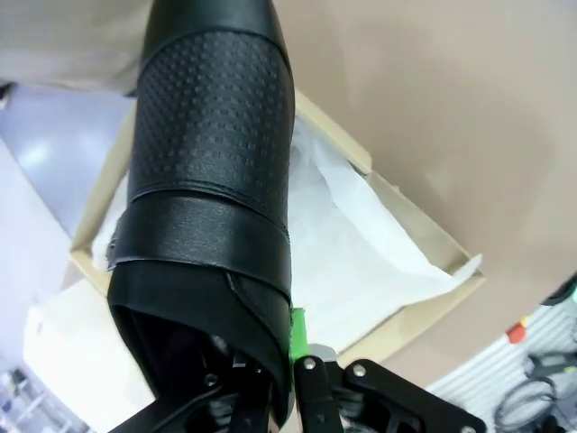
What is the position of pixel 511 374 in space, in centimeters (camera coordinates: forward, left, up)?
(57.2, -51.6, -34.9)

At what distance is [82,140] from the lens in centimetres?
155.7

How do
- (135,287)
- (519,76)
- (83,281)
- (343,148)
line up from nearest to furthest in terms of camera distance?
(135,287) < (343,148) < (519,76) < (83,281)

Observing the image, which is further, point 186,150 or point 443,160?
point 443,160

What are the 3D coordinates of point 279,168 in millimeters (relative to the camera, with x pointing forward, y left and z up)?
(115, 3, 20)

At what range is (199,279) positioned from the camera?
0.088 metres

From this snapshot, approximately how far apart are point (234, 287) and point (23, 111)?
2.461 m

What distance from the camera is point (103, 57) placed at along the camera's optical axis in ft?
1.325

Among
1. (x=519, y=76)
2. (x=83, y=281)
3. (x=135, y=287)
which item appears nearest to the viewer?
(x=135, y=287)

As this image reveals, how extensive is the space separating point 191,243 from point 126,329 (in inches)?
1.84

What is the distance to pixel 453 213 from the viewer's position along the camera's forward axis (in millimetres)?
362

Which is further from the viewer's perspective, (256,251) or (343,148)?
(343,148)

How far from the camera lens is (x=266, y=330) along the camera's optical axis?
9.4 cm

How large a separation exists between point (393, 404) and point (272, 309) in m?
0.048

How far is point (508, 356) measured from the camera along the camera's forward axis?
1.831ft

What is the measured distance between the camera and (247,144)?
0.104 metres

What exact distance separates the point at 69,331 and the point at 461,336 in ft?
2.083

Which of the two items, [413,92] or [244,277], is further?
[413,92]

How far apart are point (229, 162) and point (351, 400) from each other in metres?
0.087

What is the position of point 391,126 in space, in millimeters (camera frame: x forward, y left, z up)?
(345, -116, 109)

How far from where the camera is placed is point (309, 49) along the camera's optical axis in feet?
1.095

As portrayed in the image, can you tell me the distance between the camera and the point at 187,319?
84 mm

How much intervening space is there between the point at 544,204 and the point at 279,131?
0.396 m
